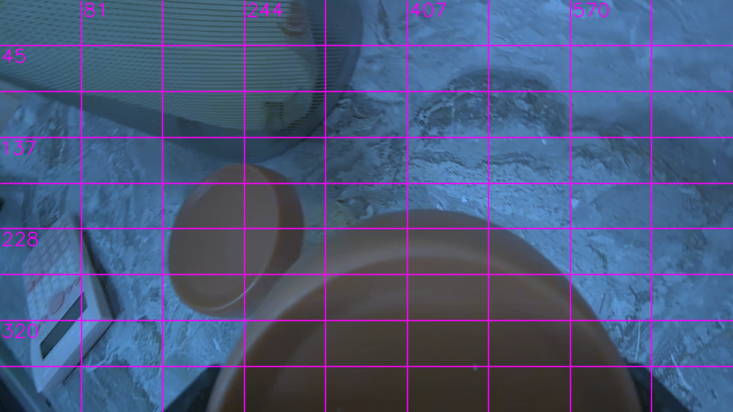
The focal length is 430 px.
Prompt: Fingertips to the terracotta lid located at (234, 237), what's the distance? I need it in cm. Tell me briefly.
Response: Looks like 19.0 cm.

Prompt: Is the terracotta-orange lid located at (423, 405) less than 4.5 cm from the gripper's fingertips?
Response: yep

